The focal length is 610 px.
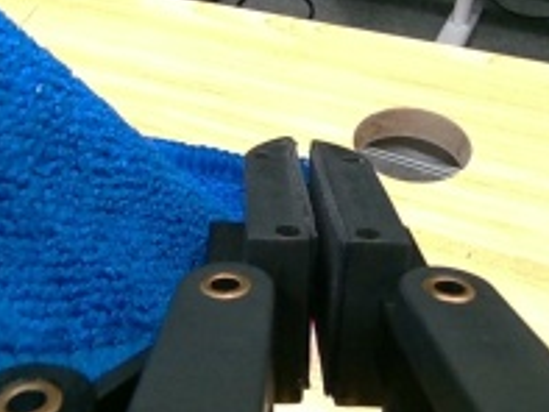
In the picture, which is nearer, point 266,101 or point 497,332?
point 497,332

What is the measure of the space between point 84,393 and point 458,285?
1.72 inches

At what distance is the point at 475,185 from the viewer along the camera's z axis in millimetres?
245

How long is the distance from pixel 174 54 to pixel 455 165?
6.11 inches

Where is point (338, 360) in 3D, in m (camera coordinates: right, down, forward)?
(0.008, 0.020, 0.082)

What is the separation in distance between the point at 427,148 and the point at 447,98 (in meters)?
0.04

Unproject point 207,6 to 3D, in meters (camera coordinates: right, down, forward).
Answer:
(-0.040, -0.118, 0.351)

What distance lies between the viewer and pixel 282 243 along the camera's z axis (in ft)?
0.26

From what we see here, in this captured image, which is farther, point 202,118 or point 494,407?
point 202,118

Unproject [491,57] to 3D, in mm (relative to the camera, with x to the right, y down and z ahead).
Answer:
(110, -76, 309)

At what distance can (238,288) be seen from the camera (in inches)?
2.90

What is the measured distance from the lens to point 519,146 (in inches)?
10.30

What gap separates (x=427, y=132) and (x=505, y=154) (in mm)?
34

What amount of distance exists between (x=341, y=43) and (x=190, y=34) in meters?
0.08

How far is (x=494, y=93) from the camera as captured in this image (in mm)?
288

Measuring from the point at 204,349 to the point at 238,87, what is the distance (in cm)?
24.4

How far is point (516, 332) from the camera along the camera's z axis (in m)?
0.07

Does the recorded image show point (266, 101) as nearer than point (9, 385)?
No

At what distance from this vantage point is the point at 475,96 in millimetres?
286

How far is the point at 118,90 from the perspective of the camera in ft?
0.97

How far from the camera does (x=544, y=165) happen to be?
0.828ft
